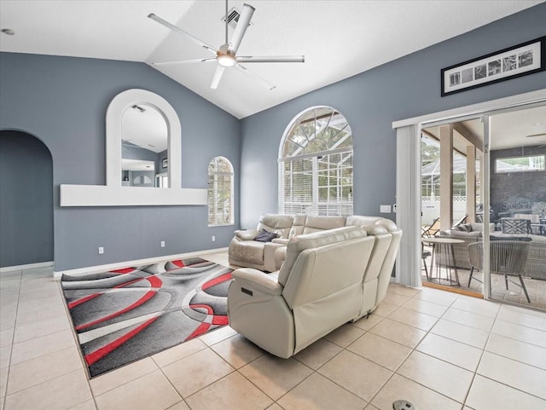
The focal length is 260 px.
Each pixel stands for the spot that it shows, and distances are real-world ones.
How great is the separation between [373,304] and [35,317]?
12.4 ft

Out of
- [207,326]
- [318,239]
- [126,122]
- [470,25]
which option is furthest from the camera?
[126,122]

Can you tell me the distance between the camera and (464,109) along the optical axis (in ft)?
11.1

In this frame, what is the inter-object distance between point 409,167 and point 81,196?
5.45 meters

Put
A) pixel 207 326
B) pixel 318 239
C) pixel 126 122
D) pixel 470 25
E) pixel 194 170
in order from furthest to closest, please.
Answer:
pixel 126 122 > pixel 194 170 > pixel 470 25 > pixel 207 326 > pixel 318 239

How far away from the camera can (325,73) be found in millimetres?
4625

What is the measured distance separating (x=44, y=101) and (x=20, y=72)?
0.50 m

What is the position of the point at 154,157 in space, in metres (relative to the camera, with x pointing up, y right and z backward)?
(1.86, -4.59, -10.20)

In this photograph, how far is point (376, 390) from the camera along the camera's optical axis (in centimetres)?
176

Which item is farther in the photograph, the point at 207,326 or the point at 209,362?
the point at 207,326

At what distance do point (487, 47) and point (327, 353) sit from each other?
3992 mm

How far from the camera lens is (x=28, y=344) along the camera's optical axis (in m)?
2.39

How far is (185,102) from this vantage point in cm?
598

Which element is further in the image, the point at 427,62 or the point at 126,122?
the point at 126,122

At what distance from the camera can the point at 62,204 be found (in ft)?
14.6

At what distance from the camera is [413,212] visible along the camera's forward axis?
3842 mm

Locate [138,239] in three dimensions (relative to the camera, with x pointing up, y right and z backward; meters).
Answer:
(-0.69, -2.72, -5.31)

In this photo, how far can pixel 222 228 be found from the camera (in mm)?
6641

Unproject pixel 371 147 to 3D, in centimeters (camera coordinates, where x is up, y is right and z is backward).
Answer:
(97, 164, -438)

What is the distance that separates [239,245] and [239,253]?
0.16m

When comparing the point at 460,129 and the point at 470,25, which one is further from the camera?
the point at 460,129

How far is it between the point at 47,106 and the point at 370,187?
18.4ft

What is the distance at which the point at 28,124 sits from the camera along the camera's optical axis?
4.30m
